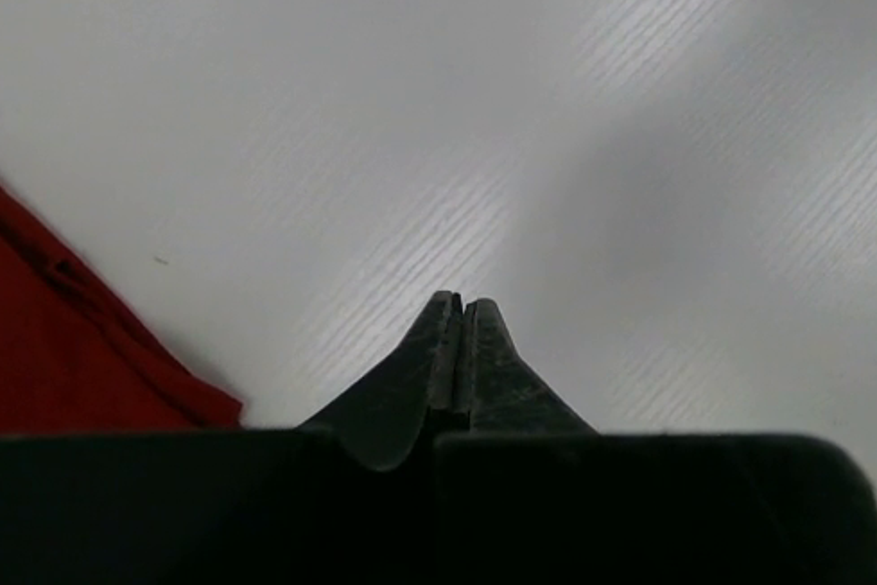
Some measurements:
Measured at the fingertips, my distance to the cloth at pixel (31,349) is 23.2 centimeters.
